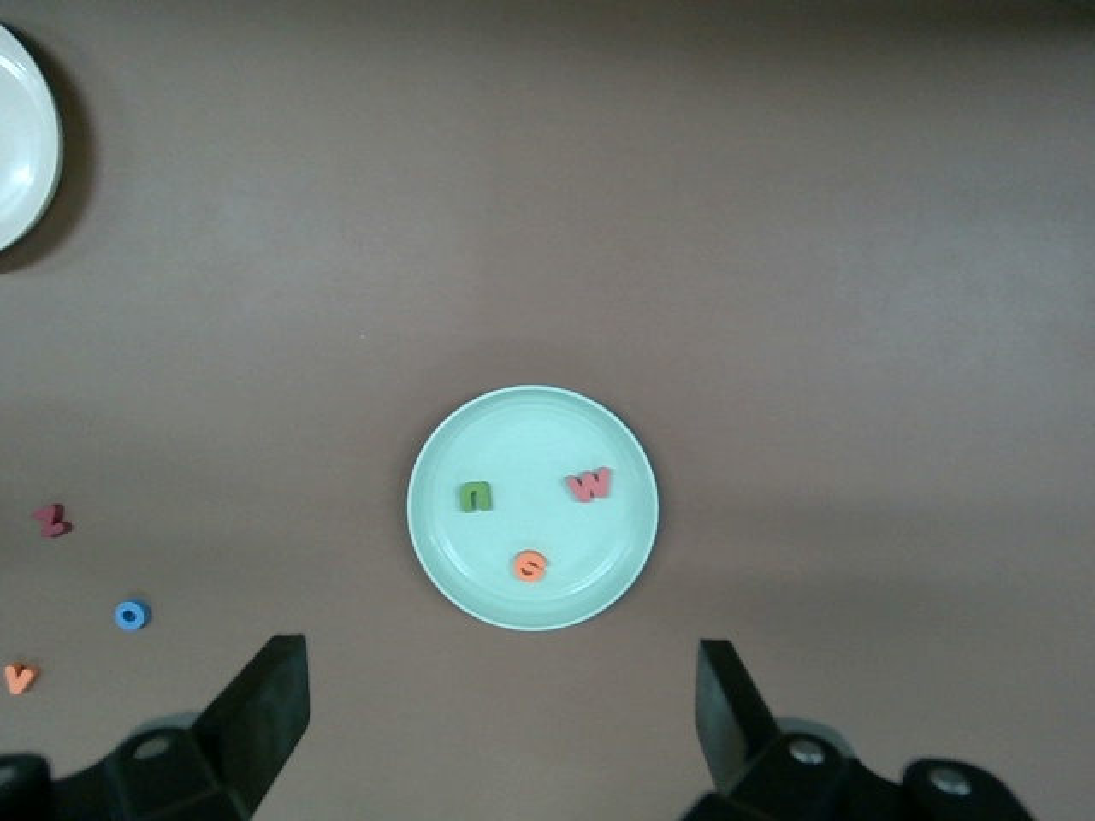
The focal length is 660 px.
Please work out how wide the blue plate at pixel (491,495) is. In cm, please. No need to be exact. 20 centimetres
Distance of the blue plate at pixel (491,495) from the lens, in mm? 543 millimetres
